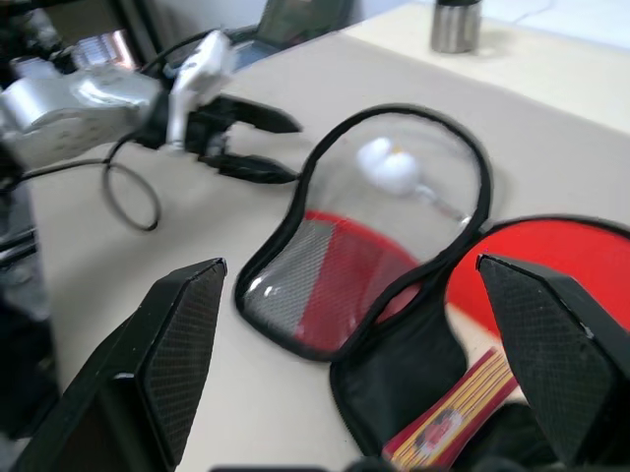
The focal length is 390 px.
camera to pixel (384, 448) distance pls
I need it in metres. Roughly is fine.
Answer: Maybe 0.23 metres.
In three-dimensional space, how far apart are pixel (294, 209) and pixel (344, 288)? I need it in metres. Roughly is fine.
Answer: I'd say 0.10 metres.
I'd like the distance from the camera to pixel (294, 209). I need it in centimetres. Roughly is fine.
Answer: Roughly 39 centimetres.
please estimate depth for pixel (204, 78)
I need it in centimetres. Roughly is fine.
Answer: Roughly 32 centimetres.
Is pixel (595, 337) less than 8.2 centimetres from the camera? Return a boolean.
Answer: True
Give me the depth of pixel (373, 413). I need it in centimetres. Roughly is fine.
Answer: Looks like 25 centimetres.
